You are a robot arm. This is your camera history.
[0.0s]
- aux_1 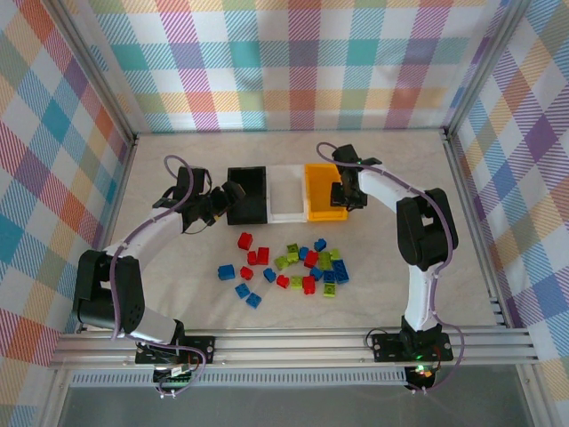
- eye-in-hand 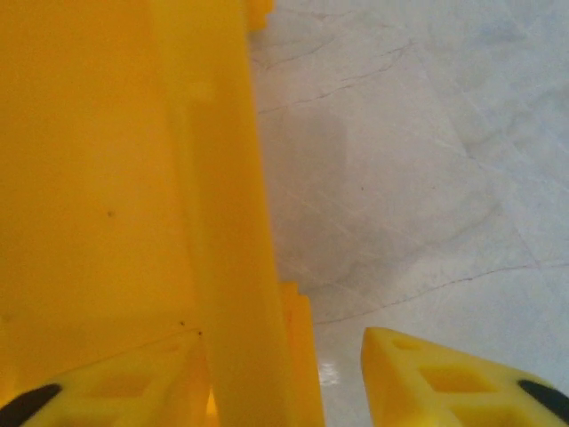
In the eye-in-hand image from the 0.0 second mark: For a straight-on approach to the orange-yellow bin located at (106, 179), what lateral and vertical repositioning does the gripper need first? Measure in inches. left by 2.2 inches; up by 1.4 inches
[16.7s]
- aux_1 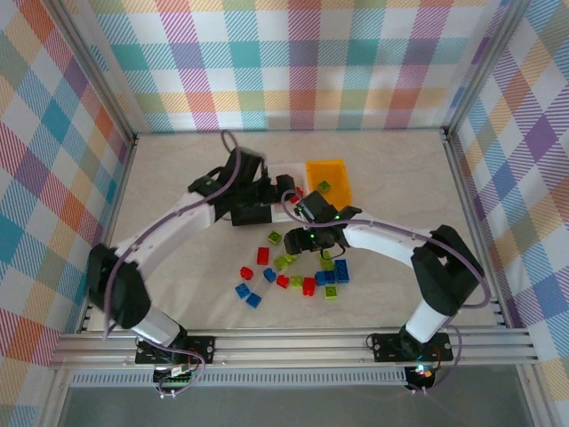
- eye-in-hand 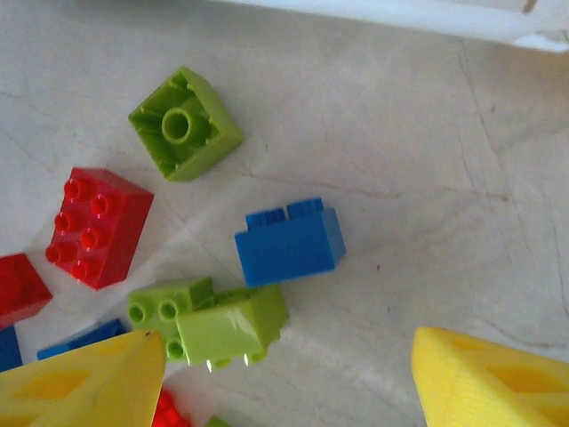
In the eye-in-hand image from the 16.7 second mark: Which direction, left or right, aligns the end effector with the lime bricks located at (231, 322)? left
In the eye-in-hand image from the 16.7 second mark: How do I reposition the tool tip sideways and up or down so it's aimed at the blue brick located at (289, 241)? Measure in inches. right by 0.1 inches; up by 0.5 inches
